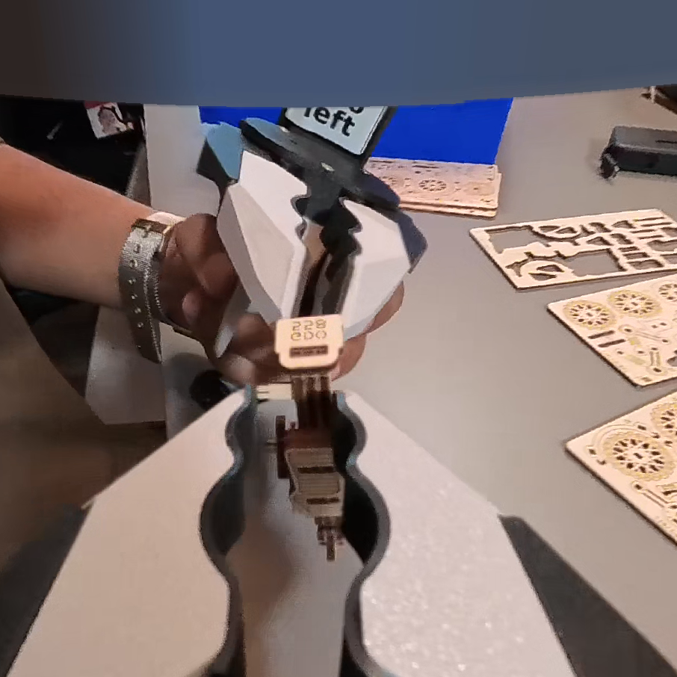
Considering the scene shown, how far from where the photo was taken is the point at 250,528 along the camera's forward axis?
0.270 metres

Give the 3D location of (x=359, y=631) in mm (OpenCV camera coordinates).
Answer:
(3, 37, 70)

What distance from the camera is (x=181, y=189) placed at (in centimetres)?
56.8

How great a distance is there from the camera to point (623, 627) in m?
0.073

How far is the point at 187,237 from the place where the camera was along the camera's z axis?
9.78 inches

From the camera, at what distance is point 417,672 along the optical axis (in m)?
0.065

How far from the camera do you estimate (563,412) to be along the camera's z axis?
343 mm

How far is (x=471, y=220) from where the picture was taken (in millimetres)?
533

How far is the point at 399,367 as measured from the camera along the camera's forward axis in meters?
0.373

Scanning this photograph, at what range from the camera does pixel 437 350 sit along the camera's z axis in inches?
15.23

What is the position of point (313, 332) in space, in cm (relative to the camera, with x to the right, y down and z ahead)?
(-0.7, 0.0, 15.0)
